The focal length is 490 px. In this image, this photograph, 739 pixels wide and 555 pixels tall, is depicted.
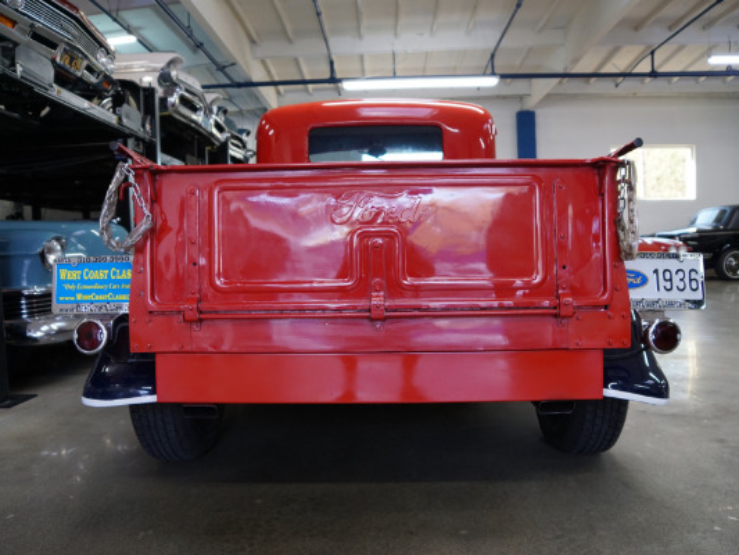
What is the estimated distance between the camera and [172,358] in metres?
1.74

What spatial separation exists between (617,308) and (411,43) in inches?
386

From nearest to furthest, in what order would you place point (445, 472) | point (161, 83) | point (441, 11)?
point (445, 472) → point (161, 83) → point (441, 11)

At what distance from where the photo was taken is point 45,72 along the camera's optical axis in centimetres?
362

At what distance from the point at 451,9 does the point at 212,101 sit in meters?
5.53

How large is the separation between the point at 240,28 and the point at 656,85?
35.7 feet

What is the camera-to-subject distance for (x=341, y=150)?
10.3 ft

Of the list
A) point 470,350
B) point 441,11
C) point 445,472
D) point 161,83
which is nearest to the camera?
point 470,350

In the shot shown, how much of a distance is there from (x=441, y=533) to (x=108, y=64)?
466 centimetres

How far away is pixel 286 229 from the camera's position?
1.74 m

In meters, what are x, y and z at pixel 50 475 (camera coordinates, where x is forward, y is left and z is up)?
(2.17, 1.41, -0.88)

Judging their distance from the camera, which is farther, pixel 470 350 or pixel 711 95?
pixel 711 95

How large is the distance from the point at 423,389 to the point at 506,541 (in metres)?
0.56

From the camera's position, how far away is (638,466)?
2.15 meters

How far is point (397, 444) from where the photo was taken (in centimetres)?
240

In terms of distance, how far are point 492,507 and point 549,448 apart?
65 centimetres

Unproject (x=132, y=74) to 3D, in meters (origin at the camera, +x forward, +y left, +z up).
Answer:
(4.89, 2.37, 2.03)

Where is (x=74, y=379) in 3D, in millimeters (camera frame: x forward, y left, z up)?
(3851, 2324, -803)

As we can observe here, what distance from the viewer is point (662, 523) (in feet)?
5.61

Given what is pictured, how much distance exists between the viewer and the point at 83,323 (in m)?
1.83

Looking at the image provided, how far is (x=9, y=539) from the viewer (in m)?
1.69

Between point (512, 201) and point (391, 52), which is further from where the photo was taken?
point (391, 52)

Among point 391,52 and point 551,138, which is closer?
point 391,52
